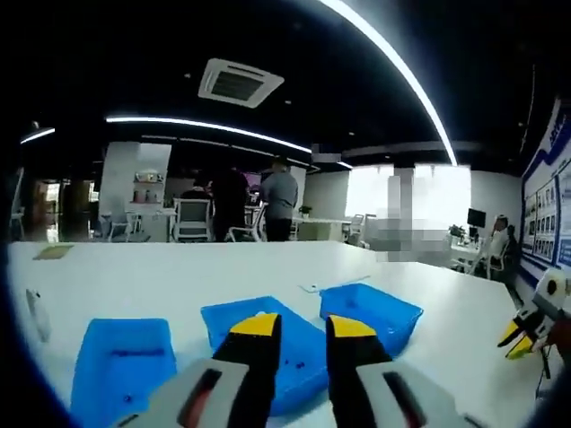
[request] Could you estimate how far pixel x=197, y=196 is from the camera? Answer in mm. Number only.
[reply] 2361
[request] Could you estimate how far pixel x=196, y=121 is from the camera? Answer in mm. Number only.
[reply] 2932
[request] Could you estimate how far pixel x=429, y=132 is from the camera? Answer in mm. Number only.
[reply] 2506
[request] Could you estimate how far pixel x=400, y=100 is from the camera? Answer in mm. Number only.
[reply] 1974
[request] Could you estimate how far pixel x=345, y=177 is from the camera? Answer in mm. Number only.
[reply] 5024
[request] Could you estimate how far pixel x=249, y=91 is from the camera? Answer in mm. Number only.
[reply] 2079
